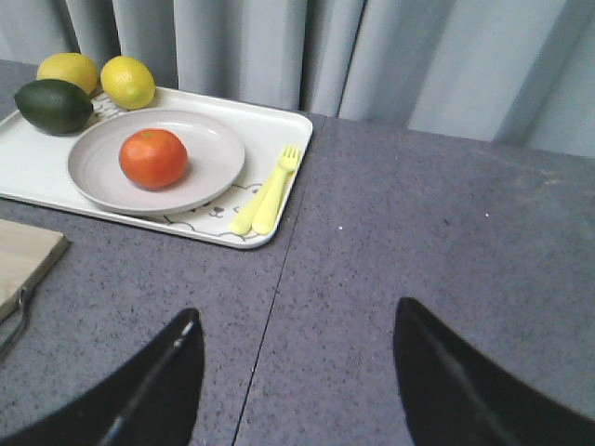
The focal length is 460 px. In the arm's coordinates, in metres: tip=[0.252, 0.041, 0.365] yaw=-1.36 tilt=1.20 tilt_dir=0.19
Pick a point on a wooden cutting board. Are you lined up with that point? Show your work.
Wooden cutting board: at (30, 248)
Going straight down, the gripper lands: below the image
Offset right in the image ≈ -0.247 m
Offset up in the image ≈ 0.234 m
Image right, in the arm's axes = (cos(yaw), sin(yaw)) = (cos(-1.36), sin(-1.36)) = (0.209, -0.978)
Image up, in the arm's axes = (-sin(yaw), cos(yaw)) = (0.978, 0.209)
Move = offset right × image right + offset up × image up = -0.247 × (0.209, -0.978) + 0.234 × (0.978, 0.209) = (0.177, 0.290) m
Target = tip + move = (0.252, 0.041) + (0.177, 0.290) = (0.429, 0.331) m
Length of the move = √(0.177² + 0.290²) = 0.340 m
Lined up (within 0.02 m)? 0.340 ≥ 0.02, so no
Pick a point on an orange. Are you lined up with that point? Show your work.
Orange: at (153, 155)
Going straight down, the gripper lands: below the image
Offset right in the image ≈ -0.148 m
Offset up in the image ≈ 0.335 m
Image right, in the arm's axes = (cos(yaw), sin(yaw)) = (cos(-1.36), sin(-1.36)) = (0.209, -0.978)
Image up, in the arm's axes = (-sin(yaw), cos(yaw)) = (0.978, 0.209)
Move = offset right × image right + offset up × image up = -0.148 × (0.209, -0.978) + 0.335 × (0.978, 0.209) = (0.297, 0.215) m
Target = tip + move = (0.252, 0.041) + (0.297, 0.215) = (0.549, 0.256) m
Length of the move = √(0.297² + 0.215²) = 0.367 m
Lined up (within 0.02 m)? 0.367 ≥ 0.02, so no
